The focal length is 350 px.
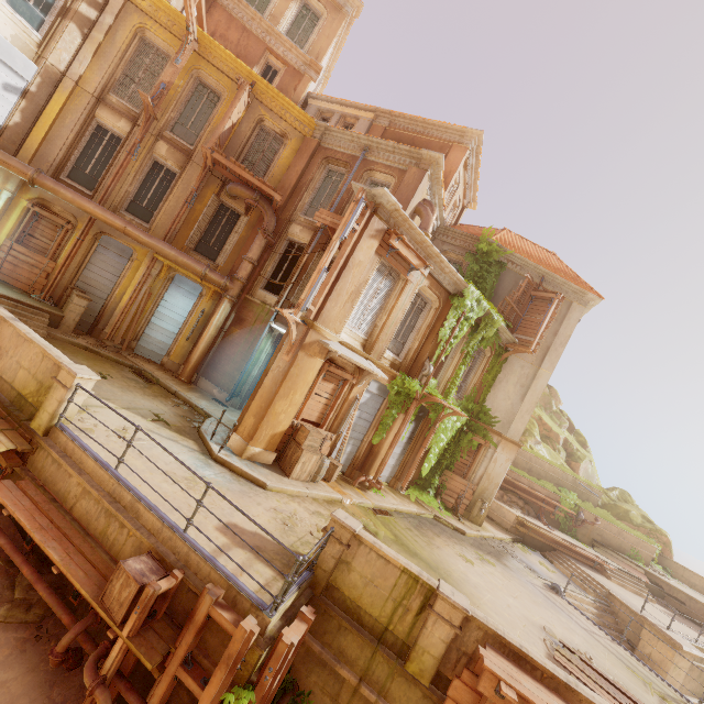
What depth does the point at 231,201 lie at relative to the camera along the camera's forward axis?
1589 cm

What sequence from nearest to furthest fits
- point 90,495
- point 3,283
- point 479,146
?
point 90,495, point 3,283, point 479,146

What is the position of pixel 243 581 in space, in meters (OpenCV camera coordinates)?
(-1.81, 3.83, 5.88)

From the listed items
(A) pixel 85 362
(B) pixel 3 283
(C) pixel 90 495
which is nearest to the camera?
(C) pixel 90 495

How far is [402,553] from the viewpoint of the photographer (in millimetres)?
10109

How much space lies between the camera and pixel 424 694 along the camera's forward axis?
6.17 meters

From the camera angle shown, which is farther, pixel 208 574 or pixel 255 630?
pixel 208 574

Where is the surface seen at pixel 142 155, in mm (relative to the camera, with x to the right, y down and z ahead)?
(-8558, -8019, 14375)

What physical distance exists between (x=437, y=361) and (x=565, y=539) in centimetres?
1446

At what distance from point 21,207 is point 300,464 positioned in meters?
14.3

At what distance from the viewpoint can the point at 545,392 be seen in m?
35.9

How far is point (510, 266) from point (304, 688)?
59.4 ft

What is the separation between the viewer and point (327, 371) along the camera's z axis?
11.8 meters

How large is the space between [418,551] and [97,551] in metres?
8.45

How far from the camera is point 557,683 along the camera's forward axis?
227 inches

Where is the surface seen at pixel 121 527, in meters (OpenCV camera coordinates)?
(-4.16, 3.17, 6.35)

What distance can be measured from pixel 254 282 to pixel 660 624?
74.0 feet

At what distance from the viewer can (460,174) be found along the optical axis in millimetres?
18891

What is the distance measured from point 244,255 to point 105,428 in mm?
9131

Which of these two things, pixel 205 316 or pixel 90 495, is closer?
pixel 90 495

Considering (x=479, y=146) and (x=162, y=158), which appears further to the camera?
(x=479, y=146)

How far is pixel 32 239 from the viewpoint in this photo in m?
13.6

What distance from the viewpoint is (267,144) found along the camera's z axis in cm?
1587
